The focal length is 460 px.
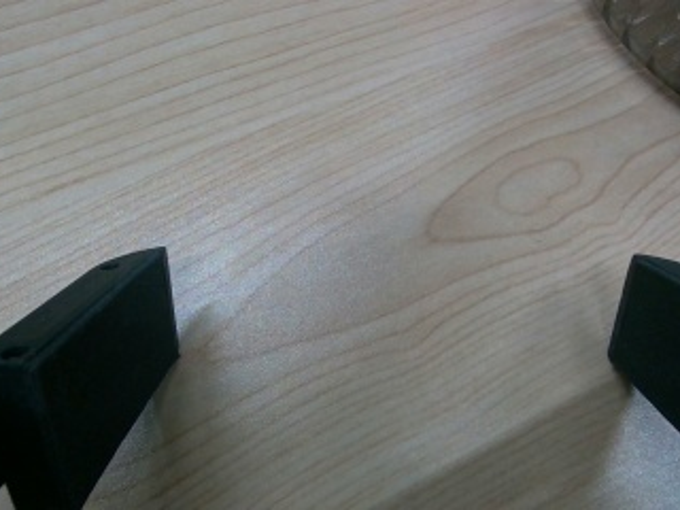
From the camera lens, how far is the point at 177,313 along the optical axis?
0.10 metres

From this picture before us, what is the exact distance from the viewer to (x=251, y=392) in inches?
3.67

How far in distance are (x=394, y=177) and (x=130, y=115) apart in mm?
72

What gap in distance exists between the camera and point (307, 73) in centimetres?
13.0

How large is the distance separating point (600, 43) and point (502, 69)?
0.108 feet

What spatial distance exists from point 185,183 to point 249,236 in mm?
23

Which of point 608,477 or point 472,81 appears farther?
point 472,81

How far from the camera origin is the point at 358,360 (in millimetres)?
96

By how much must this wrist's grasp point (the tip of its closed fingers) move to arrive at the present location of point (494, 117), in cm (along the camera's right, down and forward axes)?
(2.9, -4.4, 0.9)

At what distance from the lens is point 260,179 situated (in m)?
0.12

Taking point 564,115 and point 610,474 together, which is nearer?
point 610,474

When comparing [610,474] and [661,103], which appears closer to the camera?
[610,474]

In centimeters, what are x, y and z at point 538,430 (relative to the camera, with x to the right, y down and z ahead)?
(3.9, 3.4, 8.9)

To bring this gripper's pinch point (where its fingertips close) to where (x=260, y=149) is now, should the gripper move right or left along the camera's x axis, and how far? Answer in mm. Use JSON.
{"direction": "left", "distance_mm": 33}

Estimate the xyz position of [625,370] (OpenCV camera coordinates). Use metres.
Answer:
(0.056, 0.023, 0.088)

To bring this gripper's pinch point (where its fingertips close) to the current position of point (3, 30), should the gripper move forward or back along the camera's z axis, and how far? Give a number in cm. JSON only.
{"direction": "forward", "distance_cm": 2.5}

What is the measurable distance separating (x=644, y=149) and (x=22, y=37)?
0.18 metres

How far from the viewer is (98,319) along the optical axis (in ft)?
0.22

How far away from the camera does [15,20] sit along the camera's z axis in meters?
0.14

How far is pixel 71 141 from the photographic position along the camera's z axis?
0.397 feet

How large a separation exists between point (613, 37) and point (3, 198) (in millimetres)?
174

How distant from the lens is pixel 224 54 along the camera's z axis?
0.440 ft

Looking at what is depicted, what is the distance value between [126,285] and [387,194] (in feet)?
0.21

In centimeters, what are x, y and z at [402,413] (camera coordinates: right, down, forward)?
(1.2, 3.1, 9.1)

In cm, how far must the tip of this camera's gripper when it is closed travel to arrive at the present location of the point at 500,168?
4.1
